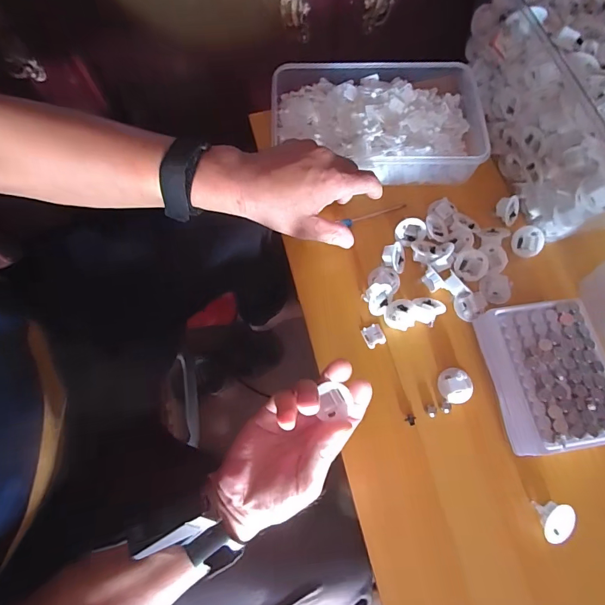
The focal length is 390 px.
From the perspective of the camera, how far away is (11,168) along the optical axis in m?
0.32

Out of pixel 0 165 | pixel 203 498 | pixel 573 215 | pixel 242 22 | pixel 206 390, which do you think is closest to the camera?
pixel 203 498

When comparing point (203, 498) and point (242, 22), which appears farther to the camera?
point (242, 22)

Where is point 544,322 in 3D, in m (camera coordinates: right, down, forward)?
(0.230, 0.019, 0.366)

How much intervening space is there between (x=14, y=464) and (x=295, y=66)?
49.1cm

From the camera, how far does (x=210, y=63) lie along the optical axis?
547mm

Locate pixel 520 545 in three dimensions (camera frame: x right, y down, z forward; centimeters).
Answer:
(18.9, 21.1, 33.4)

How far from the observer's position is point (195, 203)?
34.7 cm

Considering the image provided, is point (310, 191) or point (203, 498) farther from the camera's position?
point (310, 191)

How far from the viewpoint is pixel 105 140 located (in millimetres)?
322

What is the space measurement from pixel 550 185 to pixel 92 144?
42.8cm

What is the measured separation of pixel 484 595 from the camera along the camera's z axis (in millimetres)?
323

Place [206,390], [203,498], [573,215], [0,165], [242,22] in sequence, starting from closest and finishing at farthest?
[203,498] < [0,165] < [573,215] < [242,22] < [206,390]

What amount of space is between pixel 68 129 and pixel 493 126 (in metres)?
0.44

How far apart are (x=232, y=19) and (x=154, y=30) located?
0.10m

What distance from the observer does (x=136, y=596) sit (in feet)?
0.97

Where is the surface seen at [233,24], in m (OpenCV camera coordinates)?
(-0.092, -0.371, 0.515)

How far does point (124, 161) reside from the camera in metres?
0.33

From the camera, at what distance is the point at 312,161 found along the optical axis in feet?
1.14

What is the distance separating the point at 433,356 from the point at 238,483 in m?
0.22

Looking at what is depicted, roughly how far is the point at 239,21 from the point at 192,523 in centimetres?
58.4

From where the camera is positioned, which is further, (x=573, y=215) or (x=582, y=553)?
(x=573, y=215)

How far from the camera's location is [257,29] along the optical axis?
1.725ft
